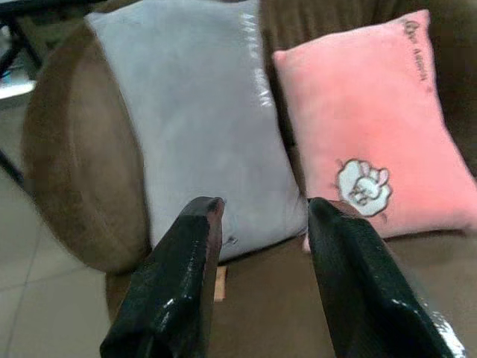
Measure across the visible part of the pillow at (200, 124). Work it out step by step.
Actual size ≈ 21.5 cm
Opposite edges: (138, 141), (274, 106)
Size in pixels = √((274 − 138)² + (141 − 106)²) = 140 px
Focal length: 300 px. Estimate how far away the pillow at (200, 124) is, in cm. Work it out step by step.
Distance = focal length × actual size / size in pixels = 300 × 21.5 / 140 = 46.1 cm
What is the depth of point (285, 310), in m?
0.439
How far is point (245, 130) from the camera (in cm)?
43.7
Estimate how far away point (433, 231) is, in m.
0.527
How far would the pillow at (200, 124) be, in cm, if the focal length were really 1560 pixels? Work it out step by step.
Distance = focal length × actual size / size in pixels = 1560 × 21.5 / 140 = 239.6 cm
